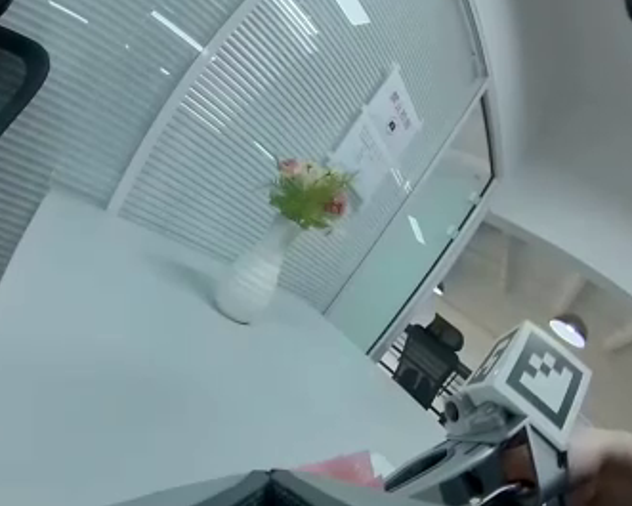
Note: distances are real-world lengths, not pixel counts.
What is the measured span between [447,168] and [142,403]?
2.07 metres

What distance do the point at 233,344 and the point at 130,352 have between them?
18.3 cm

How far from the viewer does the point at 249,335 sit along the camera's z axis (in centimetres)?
47.9

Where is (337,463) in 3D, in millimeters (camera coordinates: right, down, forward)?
(18, 139, 161)

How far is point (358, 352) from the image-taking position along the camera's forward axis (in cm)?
96.6

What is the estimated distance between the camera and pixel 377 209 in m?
1.43

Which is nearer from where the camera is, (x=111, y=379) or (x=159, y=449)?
(x=159, y=449)

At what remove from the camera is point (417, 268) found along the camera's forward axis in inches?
84.56

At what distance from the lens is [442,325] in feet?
6.67

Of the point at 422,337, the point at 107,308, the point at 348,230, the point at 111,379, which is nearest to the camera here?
the point at 111,379

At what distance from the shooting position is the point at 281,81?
0.86 metres

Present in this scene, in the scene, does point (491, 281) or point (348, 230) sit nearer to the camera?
point (348, 230)

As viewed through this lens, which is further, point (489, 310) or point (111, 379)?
point (489, 310)

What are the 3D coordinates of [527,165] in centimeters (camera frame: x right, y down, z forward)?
(191.8, -88.1, 243.8)

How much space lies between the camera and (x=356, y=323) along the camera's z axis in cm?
185.9

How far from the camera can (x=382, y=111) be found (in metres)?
1.18

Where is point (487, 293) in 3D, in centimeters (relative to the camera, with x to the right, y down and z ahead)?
(277.8, 52.9, 437.8)

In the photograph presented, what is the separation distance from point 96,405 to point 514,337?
0.32 m

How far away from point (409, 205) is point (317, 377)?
130.1 cm

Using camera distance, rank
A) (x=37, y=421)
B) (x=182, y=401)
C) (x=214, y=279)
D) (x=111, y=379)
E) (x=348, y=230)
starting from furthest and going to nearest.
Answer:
1. (x=348, y=230)
2. (x=214, y=279)
3. (x=182, y=401)
4. (x=111, y=379)
5. (x=37, y=421)

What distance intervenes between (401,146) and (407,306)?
1333 mm

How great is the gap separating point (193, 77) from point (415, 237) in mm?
1594

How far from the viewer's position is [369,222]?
4.691ft
